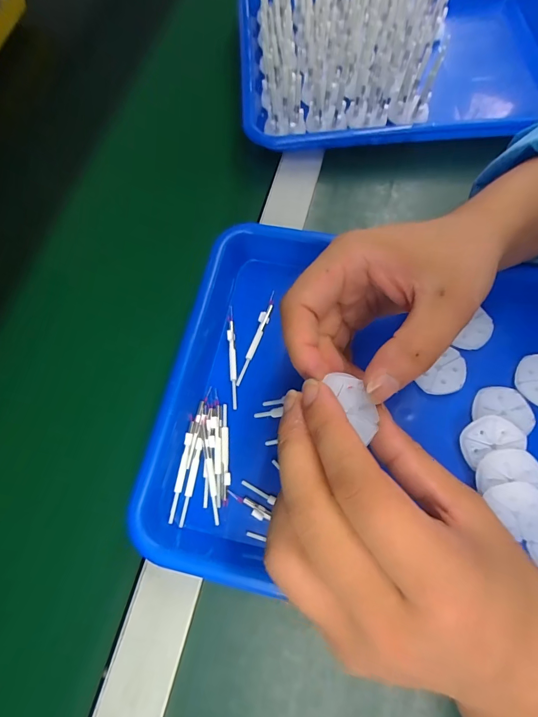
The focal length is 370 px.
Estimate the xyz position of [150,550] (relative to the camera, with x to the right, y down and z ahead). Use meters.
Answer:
(-0.070, 0.114, 0.220)

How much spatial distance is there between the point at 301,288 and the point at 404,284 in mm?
53

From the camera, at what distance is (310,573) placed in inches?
5.64

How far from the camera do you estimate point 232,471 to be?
254mm

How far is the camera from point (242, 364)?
11.00 inches

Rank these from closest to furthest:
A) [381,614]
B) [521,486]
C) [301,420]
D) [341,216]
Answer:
[381,614] → [301,420] → [521,486] → [341,216]

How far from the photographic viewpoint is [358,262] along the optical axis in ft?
0.61

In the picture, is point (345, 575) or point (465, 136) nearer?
point (345, 575)

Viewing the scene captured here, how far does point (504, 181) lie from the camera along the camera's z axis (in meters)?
0.23

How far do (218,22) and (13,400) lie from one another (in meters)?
1.48

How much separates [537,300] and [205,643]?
0.34 m

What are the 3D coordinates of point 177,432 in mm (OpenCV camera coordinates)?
(-65, 53, 262)

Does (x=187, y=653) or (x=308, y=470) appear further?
(x=187, y=653)

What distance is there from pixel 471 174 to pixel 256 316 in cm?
25.6

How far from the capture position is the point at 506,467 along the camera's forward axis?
0.23 meters

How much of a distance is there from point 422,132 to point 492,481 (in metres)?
0.29

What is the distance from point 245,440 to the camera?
0.27 m

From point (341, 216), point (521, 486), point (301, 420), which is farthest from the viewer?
point (341, 216)

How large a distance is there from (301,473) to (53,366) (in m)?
0.77

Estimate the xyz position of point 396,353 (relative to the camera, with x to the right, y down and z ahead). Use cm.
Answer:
(5.9, -0.2, 17.1)

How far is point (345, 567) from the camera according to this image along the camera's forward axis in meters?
0.14

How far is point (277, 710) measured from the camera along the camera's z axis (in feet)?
0.71

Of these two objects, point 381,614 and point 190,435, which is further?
point 190,435
